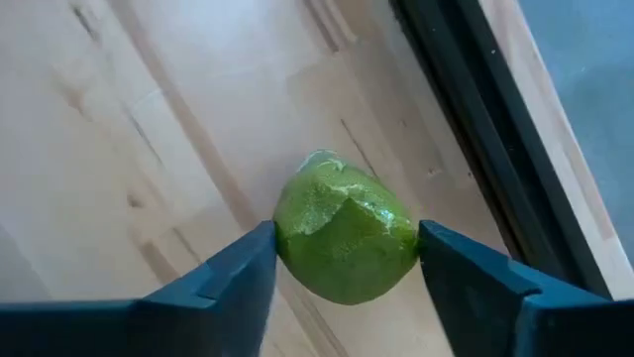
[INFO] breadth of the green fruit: 1.9 inches
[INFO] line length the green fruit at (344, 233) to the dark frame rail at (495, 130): 2.6 inches
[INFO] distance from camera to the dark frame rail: 4.4 inches
